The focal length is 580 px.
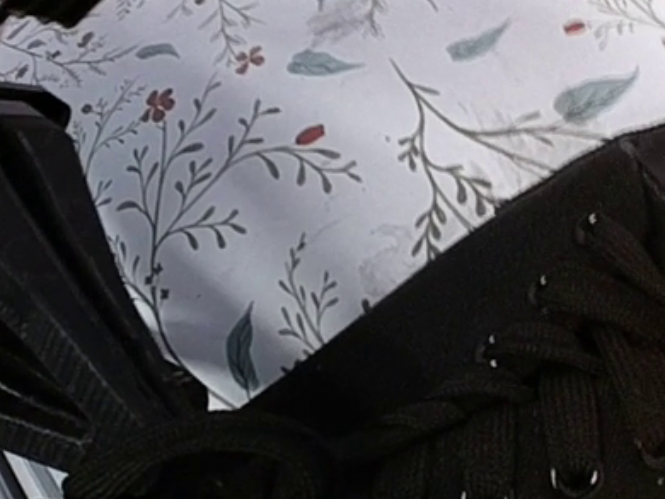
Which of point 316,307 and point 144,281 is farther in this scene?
point 144,281

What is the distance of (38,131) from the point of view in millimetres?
114

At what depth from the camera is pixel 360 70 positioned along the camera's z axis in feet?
0.67

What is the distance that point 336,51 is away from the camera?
213 mm

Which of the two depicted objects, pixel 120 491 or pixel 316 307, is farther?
pixel 316 307

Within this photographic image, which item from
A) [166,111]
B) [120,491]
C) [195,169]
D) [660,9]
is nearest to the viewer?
[120,491]

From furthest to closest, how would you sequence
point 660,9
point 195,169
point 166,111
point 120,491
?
point 166,111 > point 195,169 > point 660,9 > point 120,491

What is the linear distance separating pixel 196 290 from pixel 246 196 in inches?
1.46

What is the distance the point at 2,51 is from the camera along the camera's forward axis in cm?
34.0

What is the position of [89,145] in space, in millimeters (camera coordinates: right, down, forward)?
(-112, -50, 251)

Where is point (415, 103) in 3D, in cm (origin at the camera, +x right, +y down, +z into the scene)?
(2.8, -4.9, 19.1)

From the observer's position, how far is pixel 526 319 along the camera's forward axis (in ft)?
0.36

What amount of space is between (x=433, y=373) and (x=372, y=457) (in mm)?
27

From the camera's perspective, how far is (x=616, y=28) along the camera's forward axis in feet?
0.56

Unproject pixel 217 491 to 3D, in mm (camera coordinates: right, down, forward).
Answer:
(-19, 42, 93)

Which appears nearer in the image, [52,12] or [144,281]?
[52,12]

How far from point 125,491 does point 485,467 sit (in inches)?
2.43

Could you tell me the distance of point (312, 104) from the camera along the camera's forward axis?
207 mm

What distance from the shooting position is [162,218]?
214 mm

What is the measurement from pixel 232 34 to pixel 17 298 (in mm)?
186

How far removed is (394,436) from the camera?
0.10 metres

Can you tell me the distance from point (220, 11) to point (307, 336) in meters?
0.16
